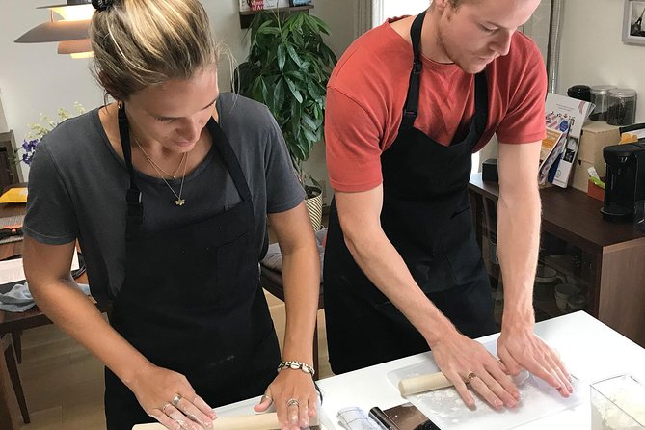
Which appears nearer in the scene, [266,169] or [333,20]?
[266,169]

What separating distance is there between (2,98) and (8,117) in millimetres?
109

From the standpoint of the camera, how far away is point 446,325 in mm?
1253

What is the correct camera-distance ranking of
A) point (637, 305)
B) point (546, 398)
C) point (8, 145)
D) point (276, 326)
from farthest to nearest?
1. point (8, 145)
2. point (276, 326)
3. point (637, 305)
4. point (546, 398)

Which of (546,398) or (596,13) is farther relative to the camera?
(596,13)

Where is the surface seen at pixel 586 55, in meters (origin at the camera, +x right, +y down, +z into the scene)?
(1.03, -0.62, 2.57)

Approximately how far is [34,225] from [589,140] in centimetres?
190

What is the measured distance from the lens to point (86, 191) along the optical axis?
3.69ft

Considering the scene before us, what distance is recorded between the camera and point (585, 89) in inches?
96.0

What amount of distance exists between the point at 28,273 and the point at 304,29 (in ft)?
9.76

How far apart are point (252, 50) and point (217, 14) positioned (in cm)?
39

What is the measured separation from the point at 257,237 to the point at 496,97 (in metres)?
0.59

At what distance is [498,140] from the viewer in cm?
149

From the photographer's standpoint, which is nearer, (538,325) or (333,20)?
(538,325)

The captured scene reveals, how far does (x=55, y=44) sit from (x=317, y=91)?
5.11ft

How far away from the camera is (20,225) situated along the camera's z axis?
254 centimetres

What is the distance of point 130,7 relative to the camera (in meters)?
0.96

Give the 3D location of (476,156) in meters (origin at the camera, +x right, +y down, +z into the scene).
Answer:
(0.75, -0.28, 3.19)

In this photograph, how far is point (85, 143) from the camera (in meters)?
1.13

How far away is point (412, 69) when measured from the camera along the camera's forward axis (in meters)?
1.33

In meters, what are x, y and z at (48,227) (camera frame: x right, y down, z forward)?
(-0.46, 0.02, 1.11)

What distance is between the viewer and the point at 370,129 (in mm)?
1280

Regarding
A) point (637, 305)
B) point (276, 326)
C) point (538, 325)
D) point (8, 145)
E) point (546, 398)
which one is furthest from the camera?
point (8, 145)
